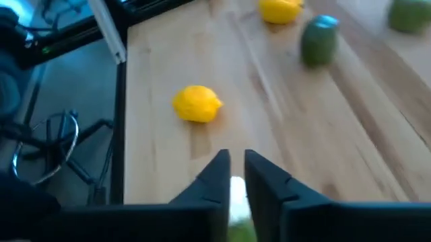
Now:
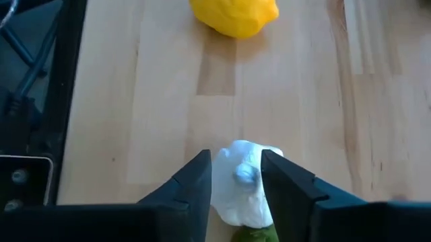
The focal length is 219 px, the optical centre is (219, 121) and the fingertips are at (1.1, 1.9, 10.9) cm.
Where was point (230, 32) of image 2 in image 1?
[200, 121]
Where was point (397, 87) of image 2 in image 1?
[306, 118]
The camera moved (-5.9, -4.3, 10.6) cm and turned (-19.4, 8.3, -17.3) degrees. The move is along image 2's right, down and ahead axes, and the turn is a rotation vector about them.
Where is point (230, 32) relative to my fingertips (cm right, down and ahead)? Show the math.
Match in image 1: (200, 121)
Lens distortion: small
Corrected for the turn = (200, 121) rotated by (19.4, -8.3, 17.3) degrees = (178, 33)
Parallax in x = 178 - 230 = -52 px
Pixels from centre = 178 - 219 = -41 px
Depth = (focal length × move right - pixels from centre × move ahead) / parallax = (219 × (-5.9) - (-41) × 10.6) / (-52) = (-1292.1 - (-434.6)) / (-52) = -857.5 / (-52) = 16.5 cm
Right of the camera = (x - centre x) × depth / focal length = (230 - 219) × 16.5 / 219 = 0.8 cm
Down from the camera = (y - centre y) × depth / focal length = (32 - 121) × 16.5 / 219 = -6.7 cm
From the fingertips = (right, down, depth) - fingertips = (0.8, -6.7, 16.5) - (1.1, 1.9, 10.9) = (-0.3, -8.6, 5.6) cm
Would closing now pinch that exact spot? no
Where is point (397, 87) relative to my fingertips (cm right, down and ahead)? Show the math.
Match in image 1: (306, 118)
Lens distortion: small
Corrected for the turn = (306, 118) rotated by (19.4, -8.3, 17.3) degrees = (282, 66)
Parallax in x = 282 - 397 = -115 px
Pixels from centre = 282 - 219 = 63 px
Depth = (focal length × move right - pixels from centre × move ahead) / parallax = (219 × (-5.9) - 63 × 10.6) / (-115) = (-1292.1 - 667.8) / (-115) = -1959.9 / (-115) = 17.0 cm
Right of the camera ≈ 14.0 cm
Down from the camera ≈ -2.7 cm
From the fingertips = (right, down, depth) - fingertips = (14.0, -2.7, 17.0) - (1.1, 1.9, 10.9) = (12.9, -4.6, 6.1) cm
Would closing now pinch that exact spot? no
